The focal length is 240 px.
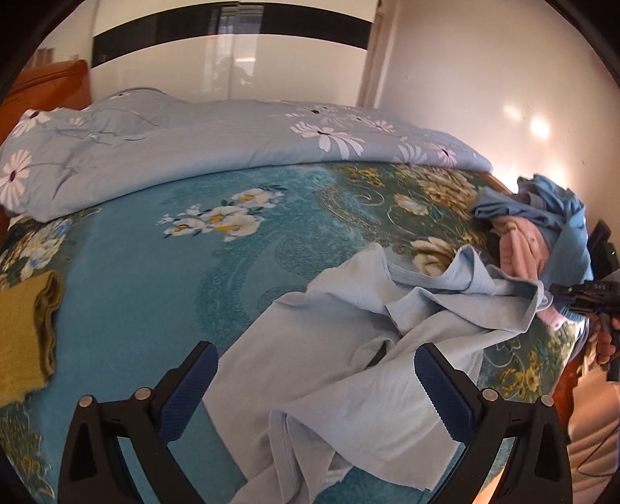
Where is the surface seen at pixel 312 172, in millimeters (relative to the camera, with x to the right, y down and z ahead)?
(-3, -236, 521)

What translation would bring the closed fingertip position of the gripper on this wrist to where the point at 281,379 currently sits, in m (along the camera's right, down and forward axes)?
(-0.029, 0.064, 0.074)

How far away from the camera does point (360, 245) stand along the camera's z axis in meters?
0.36

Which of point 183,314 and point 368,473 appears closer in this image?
point 368,473

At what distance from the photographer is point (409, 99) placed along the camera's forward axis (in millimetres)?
2275

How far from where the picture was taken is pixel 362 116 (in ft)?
3.37

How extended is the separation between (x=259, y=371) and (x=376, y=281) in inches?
6.41

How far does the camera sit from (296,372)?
0.21 meters

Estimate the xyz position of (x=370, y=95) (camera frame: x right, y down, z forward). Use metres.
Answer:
(0.858, -2.685, 2.792)

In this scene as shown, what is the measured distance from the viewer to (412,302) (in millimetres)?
247

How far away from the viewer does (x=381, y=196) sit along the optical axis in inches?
18.85

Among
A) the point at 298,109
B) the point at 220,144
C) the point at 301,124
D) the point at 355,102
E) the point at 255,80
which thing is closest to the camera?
the point at 220,144

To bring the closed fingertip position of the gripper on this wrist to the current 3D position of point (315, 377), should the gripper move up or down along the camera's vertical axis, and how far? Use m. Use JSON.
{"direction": "down", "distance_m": 0.063}

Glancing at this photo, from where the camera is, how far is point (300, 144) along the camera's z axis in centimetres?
52.1

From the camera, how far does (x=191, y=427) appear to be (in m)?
0.16

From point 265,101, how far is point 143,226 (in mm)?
1140

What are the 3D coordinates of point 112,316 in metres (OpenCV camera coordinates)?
(-0.257, 0.055, 0.218)

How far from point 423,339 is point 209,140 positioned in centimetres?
62.5

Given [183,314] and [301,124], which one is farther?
[301,124]

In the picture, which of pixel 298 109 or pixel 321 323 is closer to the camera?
pixel 321 323

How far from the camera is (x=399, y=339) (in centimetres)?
24.0

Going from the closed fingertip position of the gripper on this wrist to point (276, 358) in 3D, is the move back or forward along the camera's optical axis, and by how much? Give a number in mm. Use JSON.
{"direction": "forward", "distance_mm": 87}

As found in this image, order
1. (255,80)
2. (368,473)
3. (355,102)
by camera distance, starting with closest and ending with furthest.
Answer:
1. (368,473)
2. (255,80)
3. (355,102)

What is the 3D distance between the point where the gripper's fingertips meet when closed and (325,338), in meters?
0.11

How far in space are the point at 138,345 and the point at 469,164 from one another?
3.738ft

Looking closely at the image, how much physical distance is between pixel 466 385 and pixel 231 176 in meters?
0.54

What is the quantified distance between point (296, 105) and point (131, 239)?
1.14m
